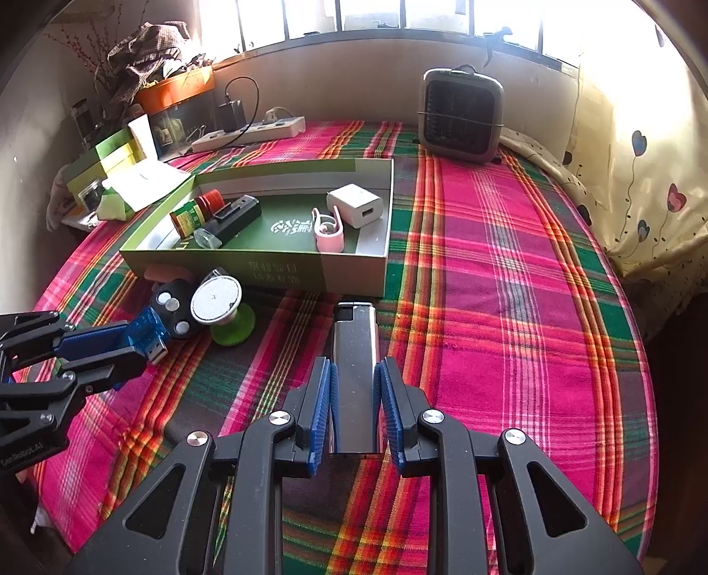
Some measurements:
<question>Checking: how far is the spot at (164, 134) from my camera right now?
a: 50.6cm
b: 83.0cm</question>
<answer>a</answer>
<question>Which one's further back, the spot at (336, 285) or the spot at (220, 442)?
a: the spot at (336, 285)
b: the spot at (220, 442)</question>
<answer>a</answer>
<question>How far back from the lens is the spot at (321, 507)?
a: 9.9cm
b: 17.6cm</question>
<answer>a</answer>
